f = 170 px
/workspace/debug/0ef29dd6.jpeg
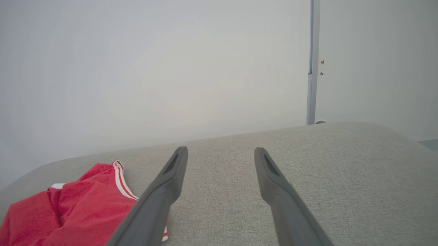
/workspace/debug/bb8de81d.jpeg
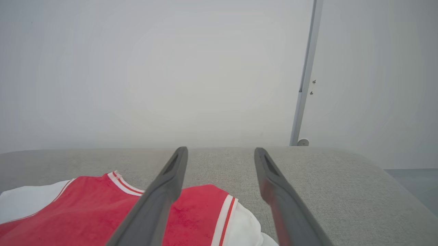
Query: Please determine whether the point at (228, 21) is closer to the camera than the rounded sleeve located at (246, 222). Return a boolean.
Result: False
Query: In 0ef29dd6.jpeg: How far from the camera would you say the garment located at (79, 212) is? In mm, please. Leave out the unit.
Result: 202
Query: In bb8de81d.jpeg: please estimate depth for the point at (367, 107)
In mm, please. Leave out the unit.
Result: 577
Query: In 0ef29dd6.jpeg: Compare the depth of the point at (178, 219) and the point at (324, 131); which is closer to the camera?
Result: point at (178, 219)
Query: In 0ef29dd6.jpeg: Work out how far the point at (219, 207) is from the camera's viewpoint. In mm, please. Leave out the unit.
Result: 246
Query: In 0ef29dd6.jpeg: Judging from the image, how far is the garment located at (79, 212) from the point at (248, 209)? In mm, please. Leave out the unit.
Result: 215
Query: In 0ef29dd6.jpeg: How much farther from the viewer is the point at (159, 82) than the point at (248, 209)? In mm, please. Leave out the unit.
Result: 340
